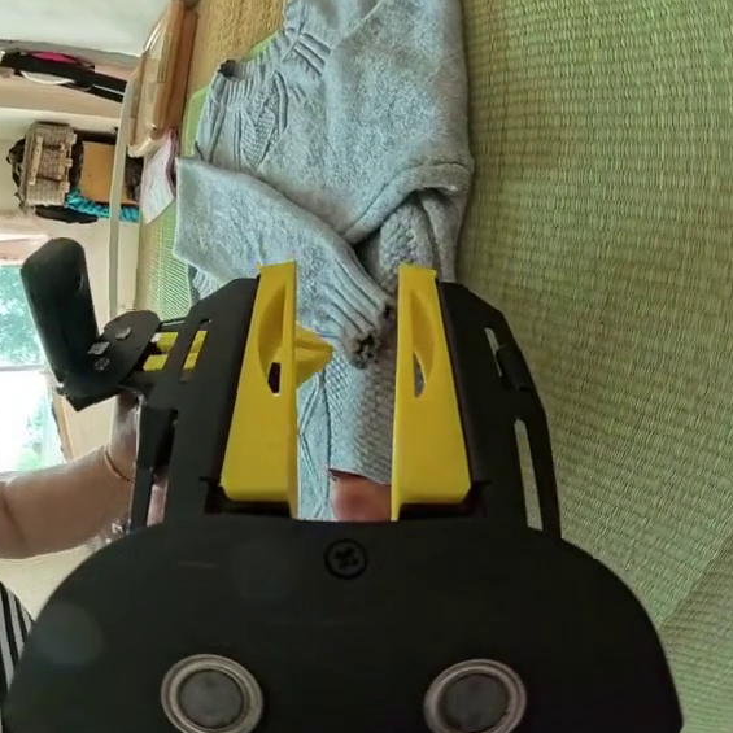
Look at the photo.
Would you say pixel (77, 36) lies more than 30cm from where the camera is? yes
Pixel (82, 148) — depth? about 169cm
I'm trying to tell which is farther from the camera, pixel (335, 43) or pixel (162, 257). pixel (162, 257)
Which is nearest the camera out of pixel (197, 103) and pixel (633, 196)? pixel (633, 196)
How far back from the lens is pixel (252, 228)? about 39cm
